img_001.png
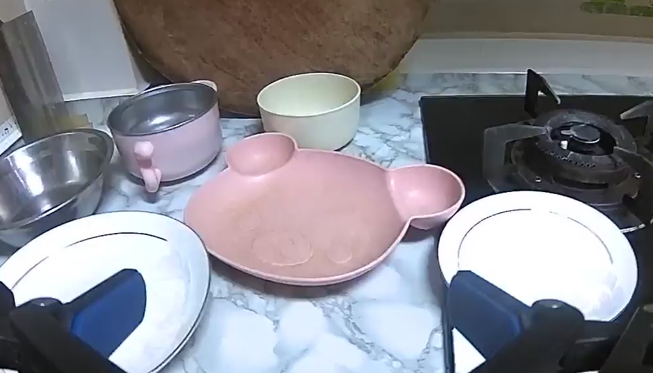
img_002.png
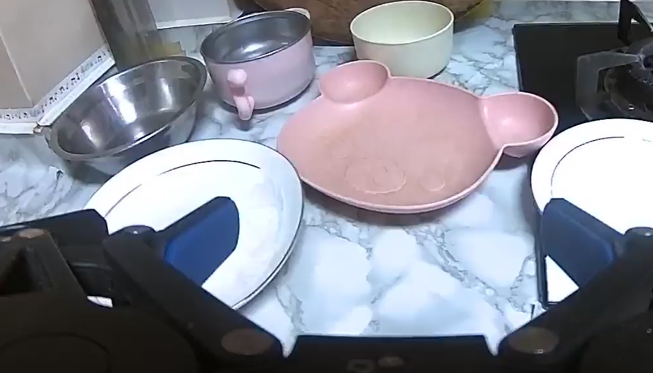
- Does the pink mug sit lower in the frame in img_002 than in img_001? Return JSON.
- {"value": "no"}
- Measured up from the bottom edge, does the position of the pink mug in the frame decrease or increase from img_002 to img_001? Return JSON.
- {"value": "decrease"}
